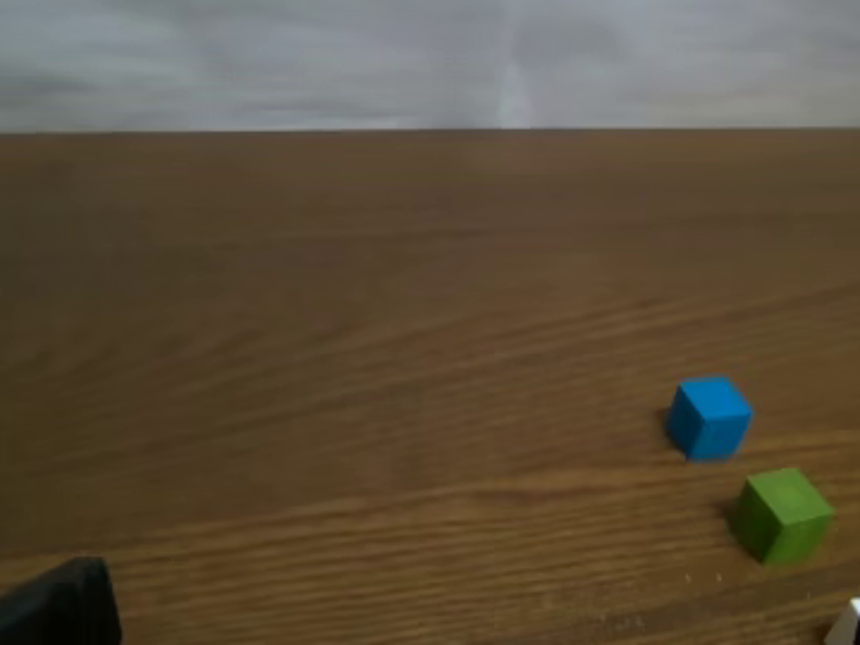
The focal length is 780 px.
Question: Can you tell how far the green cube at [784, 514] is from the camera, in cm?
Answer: ~30.9 centimeters

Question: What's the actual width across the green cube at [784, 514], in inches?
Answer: ~1.6 inches

